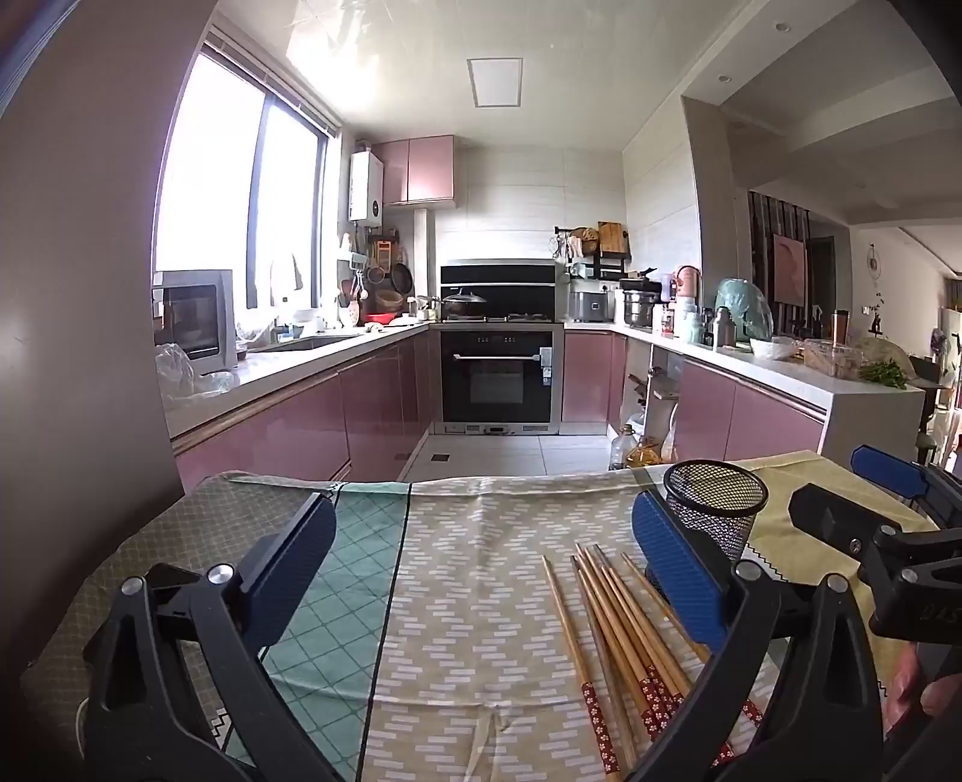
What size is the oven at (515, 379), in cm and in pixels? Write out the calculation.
Physical span ≈ 81.6 cm
Edges: (442, 379), (560, 379)
Span in the image = 560 - 442 = 118 px
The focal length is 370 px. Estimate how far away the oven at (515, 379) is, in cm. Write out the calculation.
Depth = focal length · physical span / span in the image = 370 · 81.6 / 118 = 255.9 cm
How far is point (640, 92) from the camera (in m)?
1.56
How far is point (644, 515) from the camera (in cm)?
9.6
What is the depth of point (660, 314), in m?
1.91
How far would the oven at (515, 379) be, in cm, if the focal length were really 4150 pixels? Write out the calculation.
Depth = focal length · physical span / span in the image = 4150 · 81.6 / 118 = 2869.8 cm
